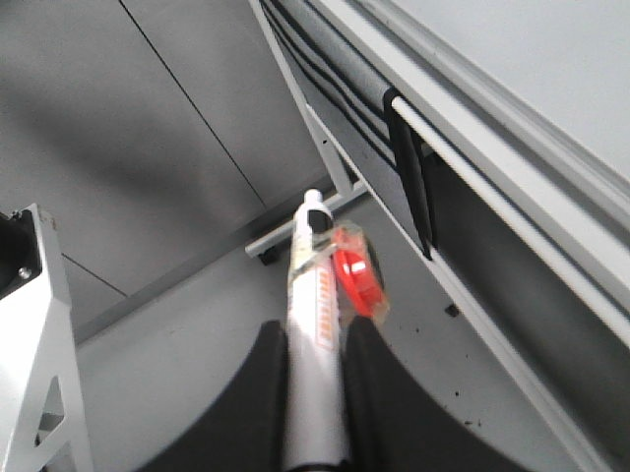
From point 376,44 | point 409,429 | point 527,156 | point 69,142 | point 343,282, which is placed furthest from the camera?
point 69,142

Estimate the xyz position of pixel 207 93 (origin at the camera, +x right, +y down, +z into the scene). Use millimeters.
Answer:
(-216, -255, 934)

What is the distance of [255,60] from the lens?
0.918 meters

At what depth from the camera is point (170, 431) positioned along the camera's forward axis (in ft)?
3.676

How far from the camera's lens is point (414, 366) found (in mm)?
1023

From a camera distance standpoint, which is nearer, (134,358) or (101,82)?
(101,82)

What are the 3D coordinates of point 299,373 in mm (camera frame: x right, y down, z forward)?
(-4, 30, 98)

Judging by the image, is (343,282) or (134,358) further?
(134,358)

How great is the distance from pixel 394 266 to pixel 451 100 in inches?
34.50

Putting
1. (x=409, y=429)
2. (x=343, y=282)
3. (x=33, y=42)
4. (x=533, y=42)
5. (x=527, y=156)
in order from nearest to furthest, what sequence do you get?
(x=409, y=429), (x=343, y=282), (x=533, y=42), (x=527, y=156), (x=33, y=42)

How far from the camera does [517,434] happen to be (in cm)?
89.1

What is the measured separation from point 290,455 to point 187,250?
1.191 meters

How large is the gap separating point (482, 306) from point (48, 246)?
1.489 ft

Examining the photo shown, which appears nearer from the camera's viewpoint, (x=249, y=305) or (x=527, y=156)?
(x=527, y=156)

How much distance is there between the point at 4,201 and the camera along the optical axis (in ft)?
3.070

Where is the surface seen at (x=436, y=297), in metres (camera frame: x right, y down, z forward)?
(0.265, 0.162, 1.087)

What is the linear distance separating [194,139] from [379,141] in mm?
594

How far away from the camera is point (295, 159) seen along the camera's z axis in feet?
3.757

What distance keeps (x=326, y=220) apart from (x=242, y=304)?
1.107 m

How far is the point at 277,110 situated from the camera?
40.12 inches

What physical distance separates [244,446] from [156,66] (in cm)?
89.1

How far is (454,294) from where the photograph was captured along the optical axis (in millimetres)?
619

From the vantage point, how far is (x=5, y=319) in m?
0.385
